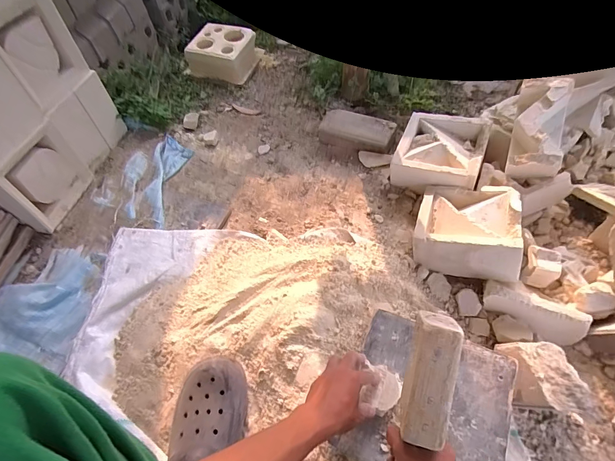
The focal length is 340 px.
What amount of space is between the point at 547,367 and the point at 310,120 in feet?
2.862

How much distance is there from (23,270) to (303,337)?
26.49 inches

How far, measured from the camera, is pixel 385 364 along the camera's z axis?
23.01 inches

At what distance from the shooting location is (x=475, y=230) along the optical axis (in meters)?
0.701

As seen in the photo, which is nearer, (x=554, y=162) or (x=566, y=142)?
(x=554, y=162)

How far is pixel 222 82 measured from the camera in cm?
125.7

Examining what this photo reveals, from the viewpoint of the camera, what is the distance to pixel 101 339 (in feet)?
2.254

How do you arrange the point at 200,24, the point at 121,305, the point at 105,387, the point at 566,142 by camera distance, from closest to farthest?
the point at 105,387 < the point at 121,305 < the point at 566,142 < the point at 200,24

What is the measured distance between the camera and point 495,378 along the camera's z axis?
55.8cm

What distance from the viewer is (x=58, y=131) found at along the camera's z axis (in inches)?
34.25

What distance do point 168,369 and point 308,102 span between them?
88.4 centimetres

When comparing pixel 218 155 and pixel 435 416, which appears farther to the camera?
pixel 218 155

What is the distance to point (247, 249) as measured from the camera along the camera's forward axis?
79.9cm

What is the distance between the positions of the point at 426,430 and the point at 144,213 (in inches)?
30.88

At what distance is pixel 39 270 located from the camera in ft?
2.596

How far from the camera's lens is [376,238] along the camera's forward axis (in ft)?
2.638

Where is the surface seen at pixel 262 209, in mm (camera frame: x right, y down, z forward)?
(-118, -56, 903)

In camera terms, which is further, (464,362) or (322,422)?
(464,362)

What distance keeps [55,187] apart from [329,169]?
0.712m

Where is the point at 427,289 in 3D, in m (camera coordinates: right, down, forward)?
(0.248, 0.122, 0.706)

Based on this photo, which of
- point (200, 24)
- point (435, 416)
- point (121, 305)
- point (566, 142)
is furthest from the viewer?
point (200, 24)

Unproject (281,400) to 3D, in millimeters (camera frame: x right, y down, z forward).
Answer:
(-45, 292, 585)

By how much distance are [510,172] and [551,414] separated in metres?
0.490
